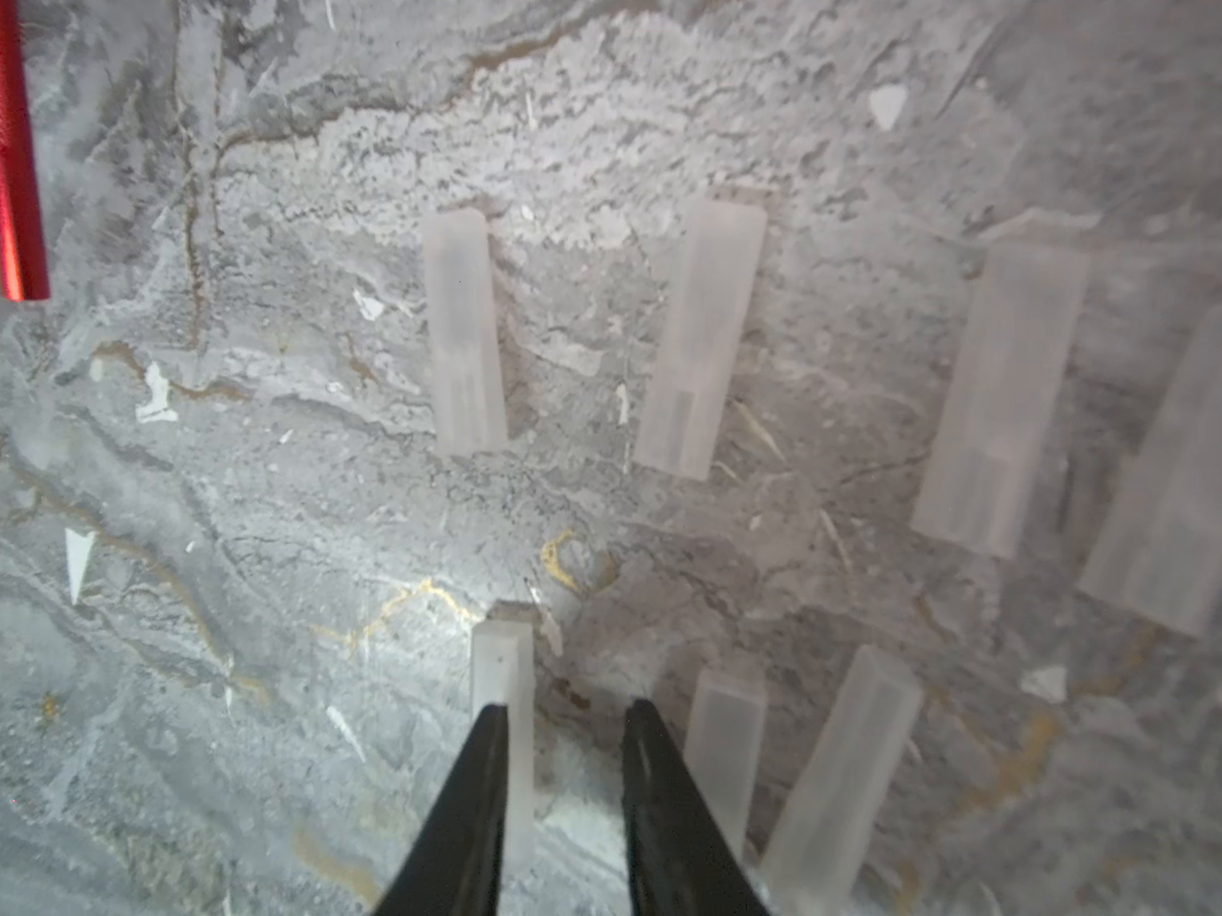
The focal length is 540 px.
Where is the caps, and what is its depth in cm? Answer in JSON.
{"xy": [705, 337], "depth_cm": 9.0}
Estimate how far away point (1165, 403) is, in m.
0.077
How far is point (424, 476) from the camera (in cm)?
11.1
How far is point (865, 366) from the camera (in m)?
0.088
